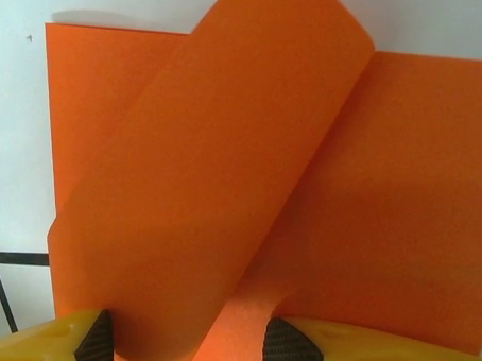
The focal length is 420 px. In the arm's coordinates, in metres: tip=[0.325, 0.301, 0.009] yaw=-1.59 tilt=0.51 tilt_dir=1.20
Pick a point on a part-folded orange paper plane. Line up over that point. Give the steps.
Part-folded orange paper plane: pixel (257, 167)
Where the gripper would land: (198, 329)
Offset right in the image ≈ 0.013 m
Offset up in the image ≈ 0.040 m
Image right, in the arm's axes = (cos(yaw), sin(yaw)) = (cos(-1.59), sin(-1.59)) = (-0.019, -1.000)
Image up, in the arm's axes = (-sin(yaw), cos(yaw)) = (1.000, -0.019)
Move = offset right * image right + offset up * image up = 0.013 * (-0.019, -1.000) + 0.040 * (1.000, -0.019) = (0.040, -0.014) m
Target = tip + move = (0.325, 0.301) + (0.040, -0.014) = (0.365, 0.287) m
Distance to move = sqrt(0.040^2 + (-0.014)^2) = 0.042 m
Lined up before moving (within 0.02 m)? 0.042 >= 0.02, so no
